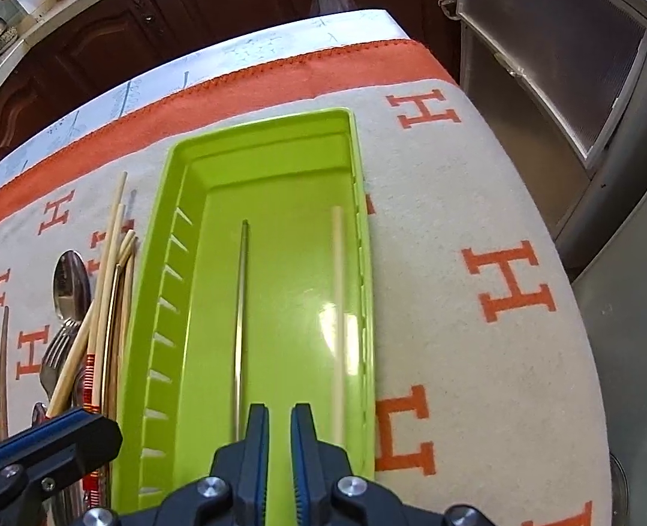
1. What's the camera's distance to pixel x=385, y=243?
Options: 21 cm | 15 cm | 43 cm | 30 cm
21 cm
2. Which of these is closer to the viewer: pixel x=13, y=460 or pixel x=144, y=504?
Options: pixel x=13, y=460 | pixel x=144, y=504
pixel x=13, y=460
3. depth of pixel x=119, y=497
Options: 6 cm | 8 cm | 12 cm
12 cm
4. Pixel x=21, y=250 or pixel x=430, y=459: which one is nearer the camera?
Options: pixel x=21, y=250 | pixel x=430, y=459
pixel x=430, y=459
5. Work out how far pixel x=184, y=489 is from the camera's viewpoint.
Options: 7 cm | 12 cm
7 cm
